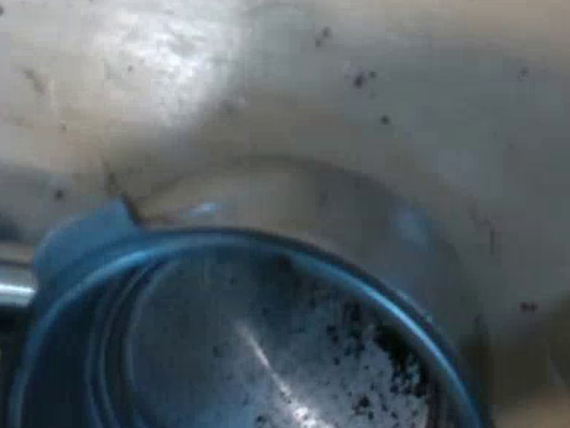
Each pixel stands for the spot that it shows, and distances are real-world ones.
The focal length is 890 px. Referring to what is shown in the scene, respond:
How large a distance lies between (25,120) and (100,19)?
0.022 metres

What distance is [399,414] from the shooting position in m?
0.126

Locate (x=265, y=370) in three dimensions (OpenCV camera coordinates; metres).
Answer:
(-0.003, 0.022, 0.129)

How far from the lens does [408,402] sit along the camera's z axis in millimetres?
125

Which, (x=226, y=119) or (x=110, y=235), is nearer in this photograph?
(x=110, y=235)

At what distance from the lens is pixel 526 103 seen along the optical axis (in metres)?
0.119

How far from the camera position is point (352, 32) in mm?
122

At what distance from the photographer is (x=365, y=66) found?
123mm

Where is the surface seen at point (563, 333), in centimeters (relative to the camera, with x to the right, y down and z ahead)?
(3.9, 1.7, 12.9)

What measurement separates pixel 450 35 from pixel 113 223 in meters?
0.053

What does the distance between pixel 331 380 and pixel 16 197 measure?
6.1 centimetres

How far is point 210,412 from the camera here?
0.133 m

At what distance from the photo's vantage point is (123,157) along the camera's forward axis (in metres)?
0.139

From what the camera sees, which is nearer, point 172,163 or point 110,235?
point 110,235

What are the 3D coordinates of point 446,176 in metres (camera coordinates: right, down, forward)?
(0.022, -0.005, 0.126)

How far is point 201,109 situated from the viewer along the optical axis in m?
0.132

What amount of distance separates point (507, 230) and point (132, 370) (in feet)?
0.188

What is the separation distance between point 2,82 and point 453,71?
0.070 metres

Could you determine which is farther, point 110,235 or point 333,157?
point 333,157

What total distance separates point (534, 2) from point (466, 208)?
29 millimetres

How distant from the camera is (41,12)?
134 mm
